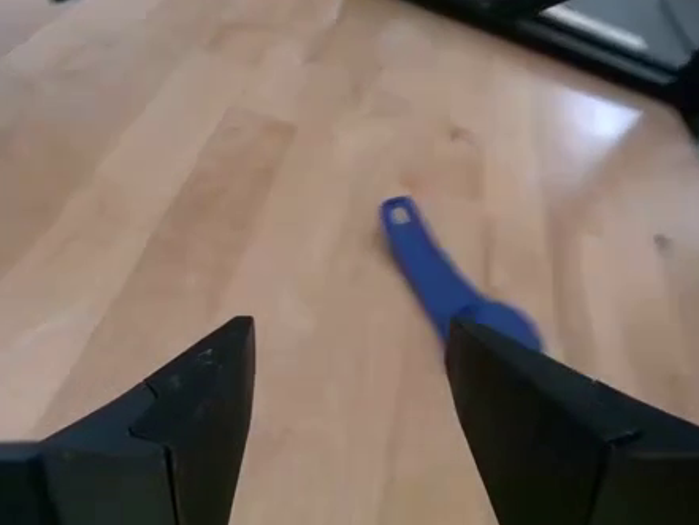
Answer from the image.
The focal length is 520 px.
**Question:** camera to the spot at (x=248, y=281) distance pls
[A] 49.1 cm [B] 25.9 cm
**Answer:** B

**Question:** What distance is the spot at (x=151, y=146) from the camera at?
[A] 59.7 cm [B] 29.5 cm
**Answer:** B

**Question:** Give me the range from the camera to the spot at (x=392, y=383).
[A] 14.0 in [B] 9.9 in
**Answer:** B

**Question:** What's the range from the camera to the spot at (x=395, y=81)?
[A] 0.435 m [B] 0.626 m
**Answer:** A

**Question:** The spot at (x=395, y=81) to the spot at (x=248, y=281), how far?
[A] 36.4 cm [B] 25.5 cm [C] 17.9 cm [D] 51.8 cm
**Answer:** B

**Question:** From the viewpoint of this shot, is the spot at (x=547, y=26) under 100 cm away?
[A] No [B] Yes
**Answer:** B

